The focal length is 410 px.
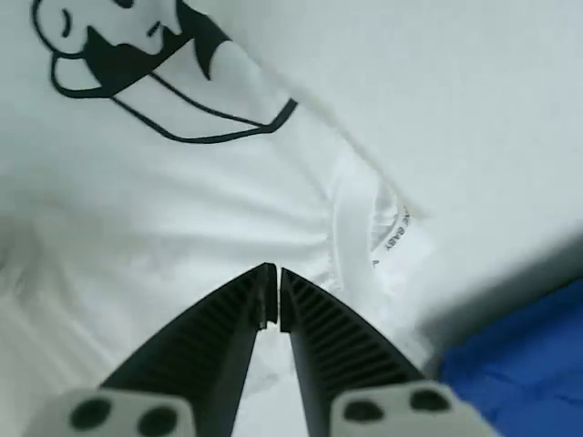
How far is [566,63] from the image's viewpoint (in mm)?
191

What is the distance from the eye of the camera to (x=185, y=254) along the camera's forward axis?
0.707 ft

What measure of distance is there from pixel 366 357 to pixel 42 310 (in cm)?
20.0

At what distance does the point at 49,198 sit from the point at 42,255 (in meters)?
0.031

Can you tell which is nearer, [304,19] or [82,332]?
[304,19]

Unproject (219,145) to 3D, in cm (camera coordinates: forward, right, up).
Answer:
(19.8, -3.2, 3.3)

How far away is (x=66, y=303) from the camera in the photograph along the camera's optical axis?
0.730 feet

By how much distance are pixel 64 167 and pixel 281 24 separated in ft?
0.404

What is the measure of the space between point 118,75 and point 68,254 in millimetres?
95

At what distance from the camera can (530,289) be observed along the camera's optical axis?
0.740 ft

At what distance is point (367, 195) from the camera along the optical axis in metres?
0.207

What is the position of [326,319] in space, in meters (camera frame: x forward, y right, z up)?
(0.107, 0.010, -0.027)

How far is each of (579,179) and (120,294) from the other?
24.4 cm

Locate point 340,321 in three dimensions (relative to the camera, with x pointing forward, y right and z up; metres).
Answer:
(0.105, 0.014, -0.028)

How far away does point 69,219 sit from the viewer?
0.685 ft

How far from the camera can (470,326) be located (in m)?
0.232

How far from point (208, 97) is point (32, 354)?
0.174 metres

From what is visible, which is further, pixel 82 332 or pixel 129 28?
pixel 82 332

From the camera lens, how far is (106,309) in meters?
0.224

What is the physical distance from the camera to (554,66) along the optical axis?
7.55 inches
